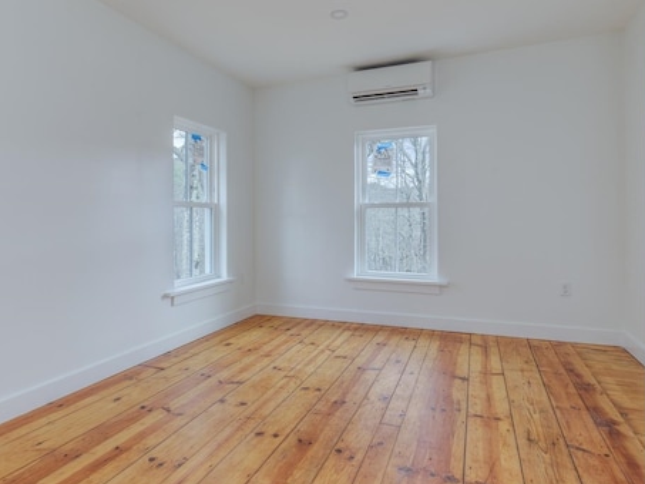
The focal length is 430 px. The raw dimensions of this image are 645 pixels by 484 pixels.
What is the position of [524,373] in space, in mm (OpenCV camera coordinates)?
(1357, 889, 2996)

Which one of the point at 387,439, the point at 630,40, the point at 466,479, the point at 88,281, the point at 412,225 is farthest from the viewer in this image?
the point at 412,225

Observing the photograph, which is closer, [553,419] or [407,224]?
[553,419]

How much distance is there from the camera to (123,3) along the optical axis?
2.77 m

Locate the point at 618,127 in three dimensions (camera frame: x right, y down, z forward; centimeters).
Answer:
(236, -92, 357)

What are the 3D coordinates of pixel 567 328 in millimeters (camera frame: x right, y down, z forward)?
(2055, 725, 3759)

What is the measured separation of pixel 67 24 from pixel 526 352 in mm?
3965

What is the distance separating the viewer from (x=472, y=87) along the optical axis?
12.8 feet

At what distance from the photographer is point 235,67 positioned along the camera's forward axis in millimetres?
4032

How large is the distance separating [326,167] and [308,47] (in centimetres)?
122

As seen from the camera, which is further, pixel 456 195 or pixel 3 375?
pixel 456 195

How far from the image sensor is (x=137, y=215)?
306cm

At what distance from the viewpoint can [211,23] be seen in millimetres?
3108

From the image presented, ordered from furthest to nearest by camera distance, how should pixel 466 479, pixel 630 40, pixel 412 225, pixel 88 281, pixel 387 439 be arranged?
1. pixel 412 225
2. pixel 630 40
3. pixel 88 281
4. pixel 387 439
5. pixel 466 479

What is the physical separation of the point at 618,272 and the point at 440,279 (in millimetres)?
1370

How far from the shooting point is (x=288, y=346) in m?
3.58

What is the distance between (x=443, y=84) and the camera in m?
3.99

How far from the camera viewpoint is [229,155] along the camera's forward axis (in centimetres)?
425

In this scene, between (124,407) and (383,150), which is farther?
(383,150)

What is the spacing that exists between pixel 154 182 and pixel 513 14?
9.65ft

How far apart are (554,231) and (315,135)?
2393 mm

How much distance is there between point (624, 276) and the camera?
358cm

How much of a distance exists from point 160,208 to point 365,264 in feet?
6.98
